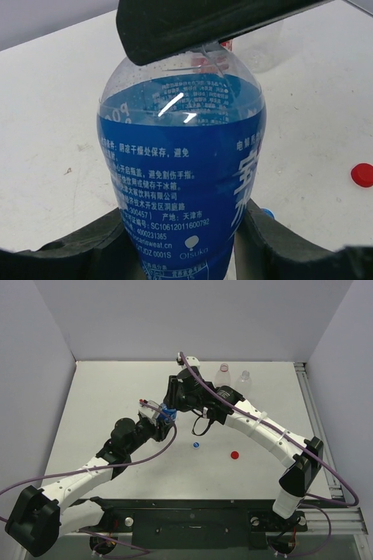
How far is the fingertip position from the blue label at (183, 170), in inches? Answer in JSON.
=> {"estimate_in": 3.0}
